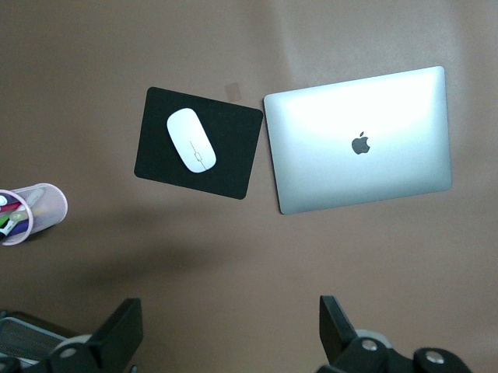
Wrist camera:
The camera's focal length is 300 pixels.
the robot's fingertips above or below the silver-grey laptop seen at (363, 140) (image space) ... below
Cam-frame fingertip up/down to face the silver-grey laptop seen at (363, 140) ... up
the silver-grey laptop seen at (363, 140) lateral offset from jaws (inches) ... right: 7.9
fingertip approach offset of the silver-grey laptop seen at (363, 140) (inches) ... 14.2
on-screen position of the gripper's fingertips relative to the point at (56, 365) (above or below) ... above
